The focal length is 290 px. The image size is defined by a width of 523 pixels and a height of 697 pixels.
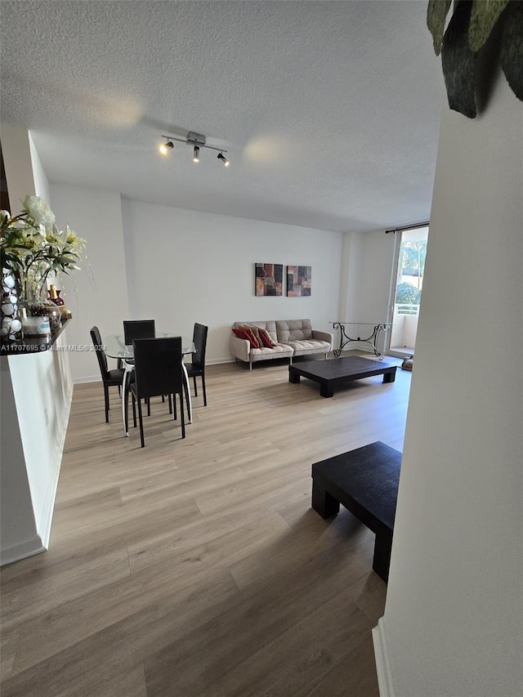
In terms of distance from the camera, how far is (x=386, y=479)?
1729 millimetres

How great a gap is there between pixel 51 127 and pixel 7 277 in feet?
6.14

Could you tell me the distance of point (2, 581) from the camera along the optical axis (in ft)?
4.61

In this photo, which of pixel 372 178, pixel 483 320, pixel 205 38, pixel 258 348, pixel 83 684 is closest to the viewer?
pixel 483 320

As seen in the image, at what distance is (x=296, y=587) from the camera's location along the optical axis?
139cm

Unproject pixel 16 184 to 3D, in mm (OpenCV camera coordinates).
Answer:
(-2138, -1435, 2523)

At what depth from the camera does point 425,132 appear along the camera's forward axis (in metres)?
2.42

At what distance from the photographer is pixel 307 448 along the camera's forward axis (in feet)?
8.57

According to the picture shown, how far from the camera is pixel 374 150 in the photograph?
2.77 metres

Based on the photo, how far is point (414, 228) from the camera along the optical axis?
18.8 feet

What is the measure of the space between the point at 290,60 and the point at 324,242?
5.02 meters

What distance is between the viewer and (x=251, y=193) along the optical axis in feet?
13.1

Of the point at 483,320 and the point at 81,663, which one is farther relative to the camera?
the point at 81,663

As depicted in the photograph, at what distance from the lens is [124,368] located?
319 centimetres

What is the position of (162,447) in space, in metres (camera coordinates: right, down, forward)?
(-0.89, 0.89, 2.59)

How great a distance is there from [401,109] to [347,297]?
4.94 meters

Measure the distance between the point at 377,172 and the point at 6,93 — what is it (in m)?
3.35

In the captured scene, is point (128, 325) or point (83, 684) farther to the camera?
point (128, 325)

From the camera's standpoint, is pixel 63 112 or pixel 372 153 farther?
pixel 372 153

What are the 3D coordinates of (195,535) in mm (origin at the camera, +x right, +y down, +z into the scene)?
(-383, 1089, 1681)

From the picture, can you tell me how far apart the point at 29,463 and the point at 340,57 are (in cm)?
287

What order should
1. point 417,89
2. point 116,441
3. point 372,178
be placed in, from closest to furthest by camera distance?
point 417,89 < point 116,441 < point 372,178

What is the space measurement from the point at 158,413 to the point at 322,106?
3204mm
